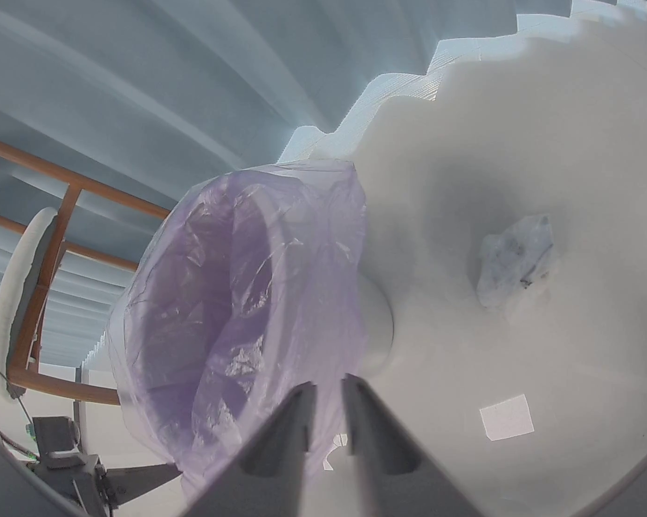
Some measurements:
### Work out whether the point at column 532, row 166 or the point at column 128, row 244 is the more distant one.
The point at column 128, row 244

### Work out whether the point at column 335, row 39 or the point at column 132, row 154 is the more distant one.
The point at column 132, row 154

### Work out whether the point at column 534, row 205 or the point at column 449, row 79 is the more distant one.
The point at column 449, row 79

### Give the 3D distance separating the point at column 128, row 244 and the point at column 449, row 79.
0.942 m

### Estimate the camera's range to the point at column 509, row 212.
0.262 m

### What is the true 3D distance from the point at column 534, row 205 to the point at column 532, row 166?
0.063 m

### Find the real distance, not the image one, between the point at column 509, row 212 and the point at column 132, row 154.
0.694 m

